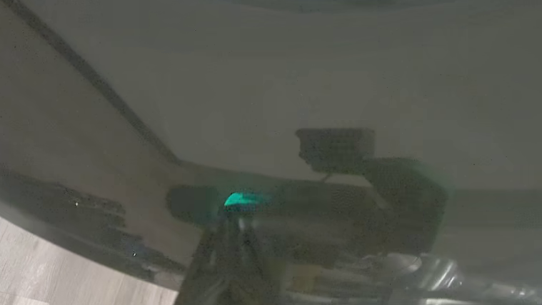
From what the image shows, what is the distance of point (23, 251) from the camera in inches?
24.97

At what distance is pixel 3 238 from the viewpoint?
582mm

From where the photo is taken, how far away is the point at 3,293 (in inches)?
22.74

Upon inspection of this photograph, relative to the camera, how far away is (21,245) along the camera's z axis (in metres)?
0.626
